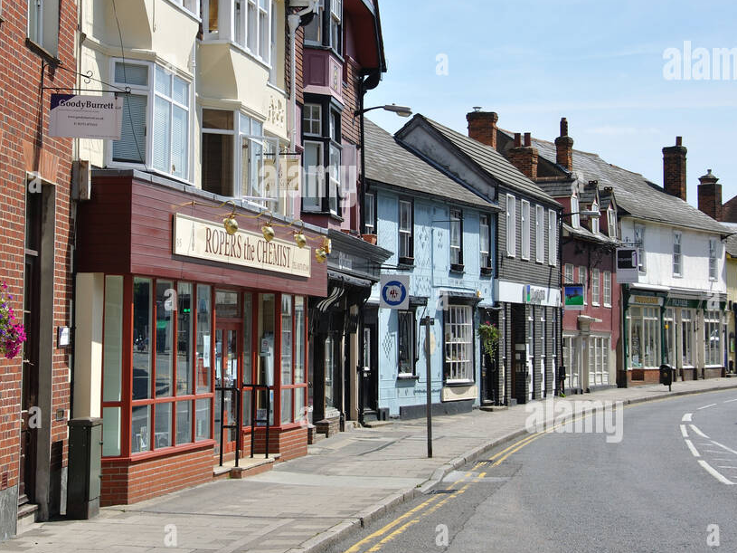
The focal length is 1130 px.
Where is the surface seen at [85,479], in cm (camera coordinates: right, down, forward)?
(-328, 235, 1305)

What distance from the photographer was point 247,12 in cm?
1966

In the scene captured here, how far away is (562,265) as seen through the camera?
152 feet

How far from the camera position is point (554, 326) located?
45695 millimetres

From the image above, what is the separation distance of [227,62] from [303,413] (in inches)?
300

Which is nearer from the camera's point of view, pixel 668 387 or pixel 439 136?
pixel 439 136

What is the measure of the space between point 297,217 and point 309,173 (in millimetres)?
2351

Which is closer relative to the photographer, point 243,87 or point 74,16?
point 74,16

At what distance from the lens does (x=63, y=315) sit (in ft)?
44.7

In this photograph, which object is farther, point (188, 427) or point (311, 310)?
point (311, 310)

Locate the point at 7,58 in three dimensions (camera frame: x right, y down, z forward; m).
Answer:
(-3.79, -2.29, 11.63)

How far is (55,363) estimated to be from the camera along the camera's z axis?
13.3 meters

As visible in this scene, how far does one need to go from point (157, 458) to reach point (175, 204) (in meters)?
3.45

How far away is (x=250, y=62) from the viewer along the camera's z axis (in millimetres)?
19397

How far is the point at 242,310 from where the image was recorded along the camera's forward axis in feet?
64.3

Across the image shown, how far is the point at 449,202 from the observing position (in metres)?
35.4

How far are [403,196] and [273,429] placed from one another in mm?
13457

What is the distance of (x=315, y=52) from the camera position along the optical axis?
25.2m

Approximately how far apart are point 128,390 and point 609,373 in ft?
136

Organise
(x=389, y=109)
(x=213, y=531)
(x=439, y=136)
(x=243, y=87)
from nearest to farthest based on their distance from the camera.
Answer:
1. (x=213, y=531)
2. (x=243, y=87)
3. (x=389, y=109)
4. (x=439, y=136)

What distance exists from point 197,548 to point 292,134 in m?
13.0

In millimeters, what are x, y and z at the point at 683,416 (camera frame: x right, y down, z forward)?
(9242, 4108, 34048)

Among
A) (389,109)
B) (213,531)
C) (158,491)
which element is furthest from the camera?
(389,109)
